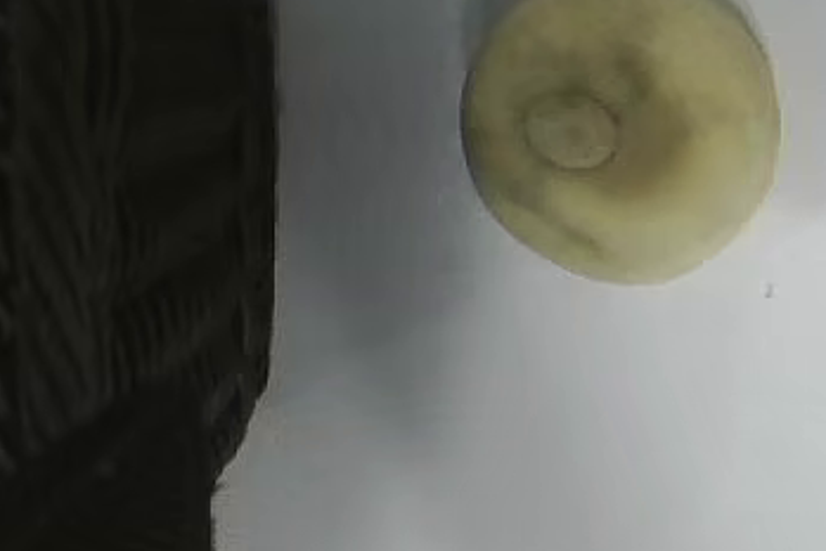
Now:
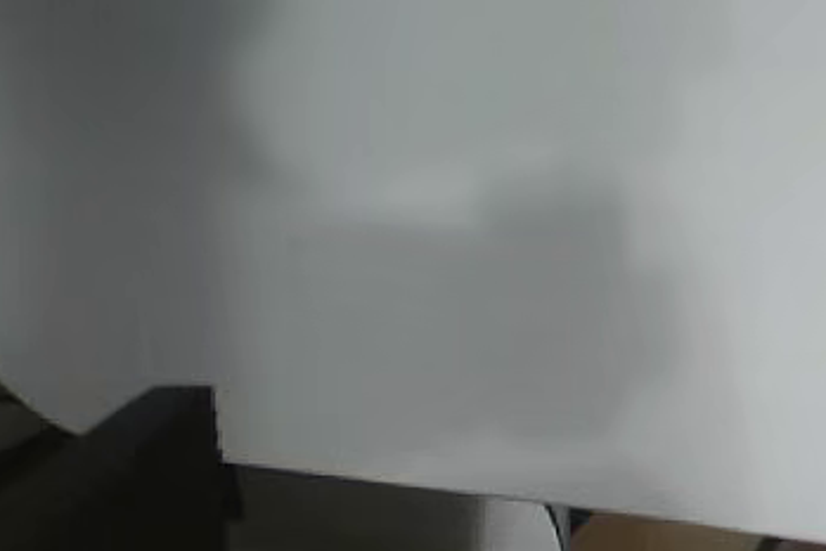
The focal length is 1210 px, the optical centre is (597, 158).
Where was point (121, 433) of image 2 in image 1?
on the gripper
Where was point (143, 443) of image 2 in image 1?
on the gripper
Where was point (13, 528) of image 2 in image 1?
on the gripper
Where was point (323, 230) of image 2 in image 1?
out of view
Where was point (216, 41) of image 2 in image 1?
out of view
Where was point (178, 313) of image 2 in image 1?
out of view
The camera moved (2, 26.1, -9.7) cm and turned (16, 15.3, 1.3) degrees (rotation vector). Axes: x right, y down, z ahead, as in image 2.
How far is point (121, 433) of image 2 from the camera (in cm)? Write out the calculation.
In image 1: it moves with the camera, so can't triangulate
Estimated depth ≈ 10.7 cm
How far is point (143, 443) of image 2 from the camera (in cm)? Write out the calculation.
In image 1: it moves with the camera, so can't triangulate
Estimated depth ≈ 10.6 cm
